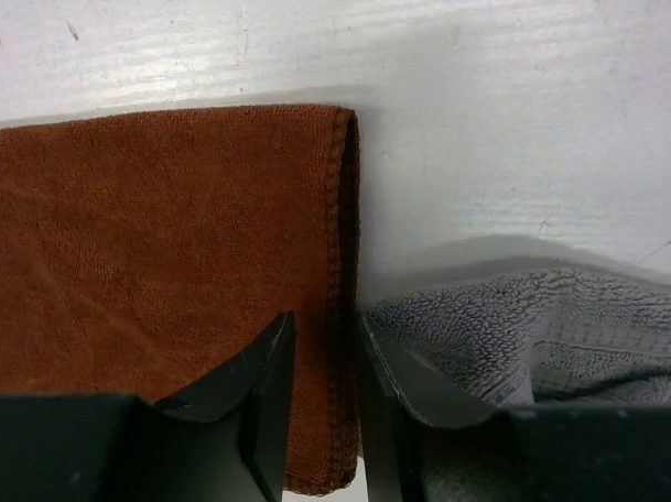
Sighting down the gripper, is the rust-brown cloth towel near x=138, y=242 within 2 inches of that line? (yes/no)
No
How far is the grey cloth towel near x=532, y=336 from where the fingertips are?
~2.6 inches
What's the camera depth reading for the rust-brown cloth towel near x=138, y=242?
~6.4 inches
